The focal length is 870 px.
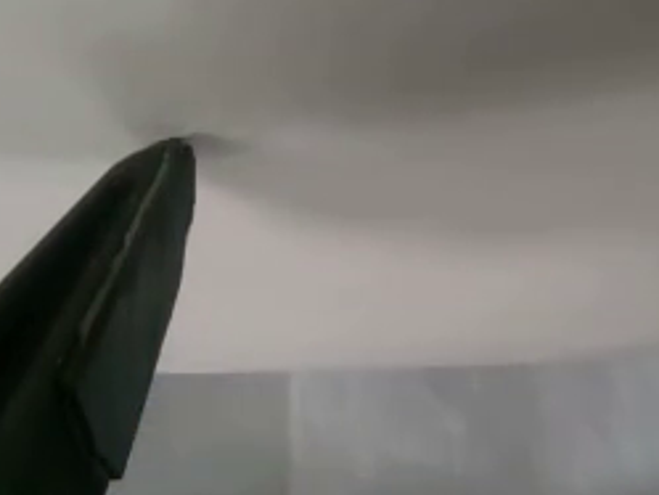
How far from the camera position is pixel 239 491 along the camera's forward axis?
2.966 ft

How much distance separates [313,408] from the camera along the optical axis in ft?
3.148

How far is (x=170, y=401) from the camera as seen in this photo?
2.810 ft

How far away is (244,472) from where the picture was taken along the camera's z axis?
2.984 feet

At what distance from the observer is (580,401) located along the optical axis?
74.2 centimetres
